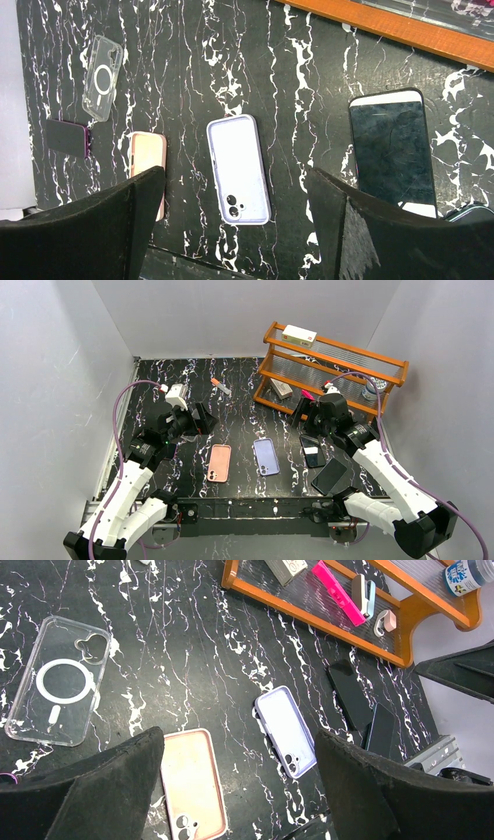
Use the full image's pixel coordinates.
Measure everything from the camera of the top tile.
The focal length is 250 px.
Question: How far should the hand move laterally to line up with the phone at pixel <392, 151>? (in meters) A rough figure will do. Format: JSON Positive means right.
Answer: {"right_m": 0.16}

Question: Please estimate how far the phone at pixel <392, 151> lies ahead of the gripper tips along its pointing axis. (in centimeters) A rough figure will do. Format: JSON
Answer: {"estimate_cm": 8}

